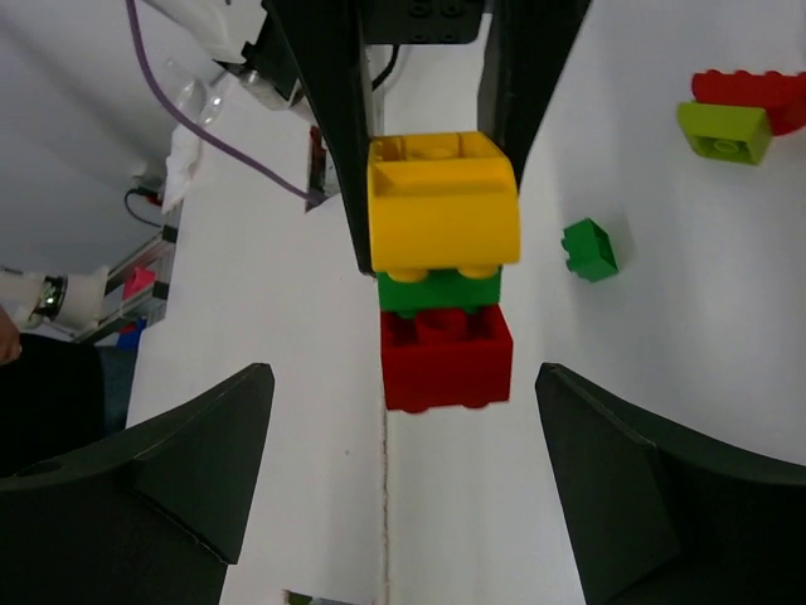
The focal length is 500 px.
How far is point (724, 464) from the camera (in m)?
0.076
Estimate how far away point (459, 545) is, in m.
0.359
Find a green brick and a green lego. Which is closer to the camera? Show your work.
Green brick: pixel (446, 289), depth ≈ 11.5 cm
Green lego: pixel (726, 132), depth ≈ 27.6 cm
Depths: 11.5 < 27.6
Closer to the camera: green brick
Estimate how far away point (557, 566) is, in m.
0.309
